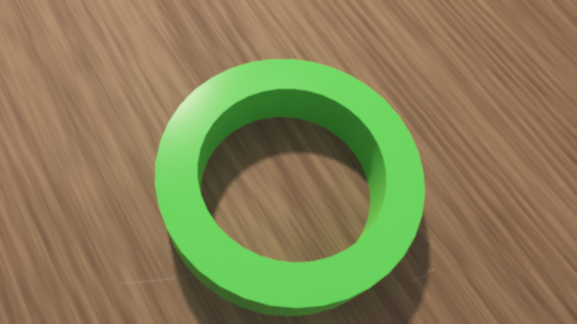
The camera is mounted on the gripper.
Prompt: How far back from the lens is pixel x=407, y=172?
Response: approximately 7.4 in

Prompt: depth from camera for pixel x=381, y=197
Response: approximately 7.4 in

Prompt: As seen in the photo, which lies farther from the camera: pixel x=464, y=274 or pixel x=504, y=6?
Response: pixel x=504, y=6

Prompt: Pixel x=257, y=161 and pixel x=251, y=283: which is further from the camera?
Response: pixel x=257, y=161

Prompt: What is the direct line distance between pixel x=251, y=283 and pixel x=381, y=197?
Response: approximately 2.5 in

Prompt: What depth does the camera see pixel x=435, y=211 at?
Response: approximately 8.2 in

